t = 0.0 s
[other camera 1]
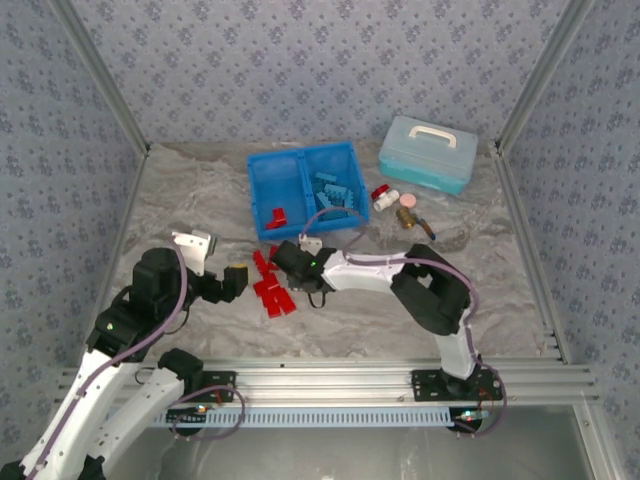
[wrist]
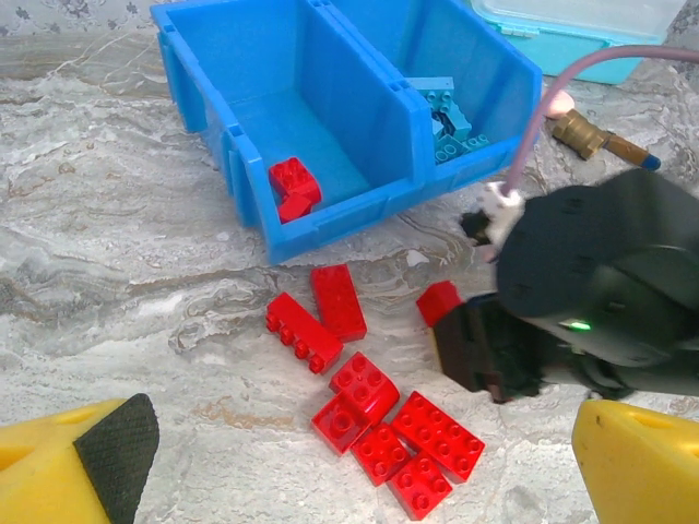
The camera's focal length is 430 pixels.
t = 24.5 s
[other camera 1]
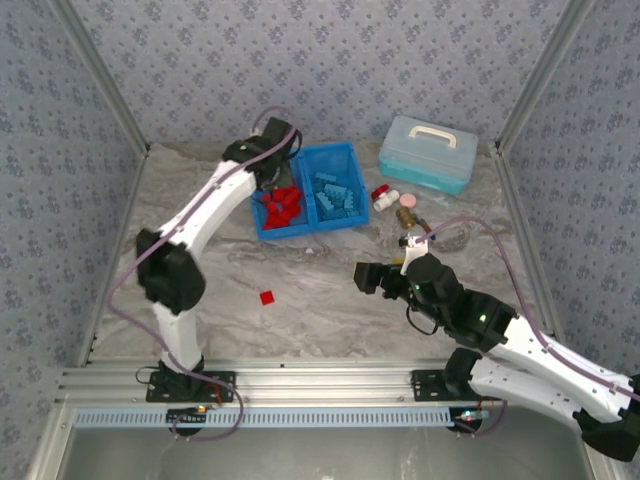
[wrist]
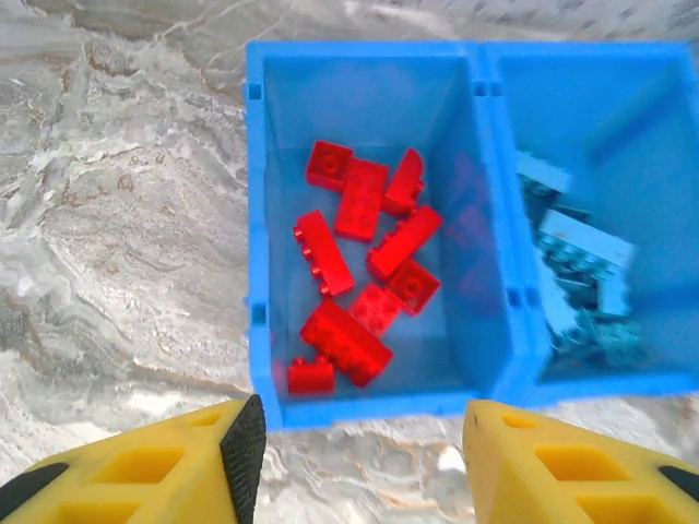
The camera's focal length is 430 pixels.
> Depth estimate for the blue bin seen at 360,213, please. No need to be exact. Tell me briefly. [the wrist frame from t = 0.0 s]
Estimated at 0.37 meters.
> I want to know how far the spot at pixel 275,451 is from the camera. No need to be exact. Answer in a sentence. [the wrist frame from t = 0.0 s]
The spot at pixel 275,451 sits about 0.30 meters away.
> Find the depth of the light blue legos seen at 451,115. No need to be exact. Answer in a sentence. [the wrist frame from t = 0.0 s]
Its depth is about 0.47 meters.
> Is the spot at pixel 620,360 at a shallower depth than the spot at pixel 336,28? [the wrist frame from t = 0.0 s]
yes
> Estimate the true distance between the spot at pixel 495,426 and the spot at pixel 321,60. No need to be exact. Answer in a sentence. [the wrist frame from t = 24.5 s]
I'd say 0.26 meters.
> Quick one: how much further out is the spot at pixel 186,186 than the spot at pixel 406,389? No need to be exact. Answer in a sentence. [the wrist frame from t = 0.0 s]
That's about 0.07 meters.
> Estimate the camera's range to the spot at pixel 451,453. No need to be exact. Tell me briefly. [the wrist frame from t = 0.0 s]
Close to 0.30 meters.
